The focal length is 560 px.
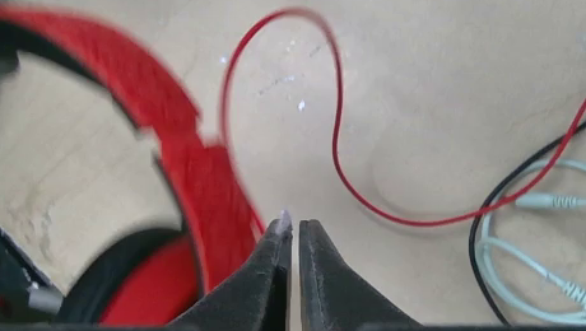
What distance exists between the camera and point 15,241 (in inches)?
18.22

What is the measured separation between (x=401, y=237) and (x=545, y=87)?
0.124m

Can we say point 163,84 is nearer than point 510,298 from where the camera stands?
Yes

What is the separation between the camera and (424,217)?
34.3 centimetres

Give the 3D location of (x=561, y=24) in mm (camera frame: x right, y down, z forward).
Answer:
(159, -83, 324)

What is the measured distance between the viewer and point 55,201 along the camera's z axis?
45.1 cm

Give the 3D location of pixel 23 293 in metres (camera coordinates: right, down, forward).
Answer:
(-0.220, 0.105, 0.450)

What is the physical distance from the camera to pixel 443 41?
34.8 centimetres

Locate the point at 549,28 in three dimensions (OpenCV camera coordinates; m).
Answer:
(0.153, -0.081, 0.327)

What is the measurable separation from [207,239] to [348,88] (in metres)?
0.226

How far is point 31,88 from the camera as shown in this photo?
1.547 ft

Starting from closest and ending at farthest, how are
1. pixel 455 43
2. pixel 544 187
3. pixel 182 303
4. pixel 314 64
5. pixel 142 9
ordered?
pixel 182 303 → pixel 544 187 → pixel 455 43 → pixel 314 64 → pixel 142 9

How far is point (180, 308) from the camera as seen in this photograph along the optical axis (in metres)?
0.178

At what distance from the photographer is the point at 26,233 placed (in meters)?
0.460

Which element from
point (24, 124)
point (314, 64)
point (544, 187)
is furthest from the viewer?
point (24, 124)

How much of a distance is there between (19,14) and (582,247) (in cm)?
30.0

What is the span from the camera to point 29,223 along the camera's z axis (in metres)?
0.459

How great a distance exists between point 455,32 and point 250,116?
0.148 metres

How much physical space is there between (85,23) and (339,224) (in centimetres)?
21.9

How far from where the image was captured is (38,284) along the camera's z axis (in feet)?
1.472

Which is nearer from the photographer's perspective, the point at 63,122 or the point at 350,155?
the point at 350,155

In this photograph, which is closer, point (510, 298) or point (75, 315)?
point (75, 315)

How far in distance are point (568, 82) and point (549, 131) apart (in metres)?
0.031
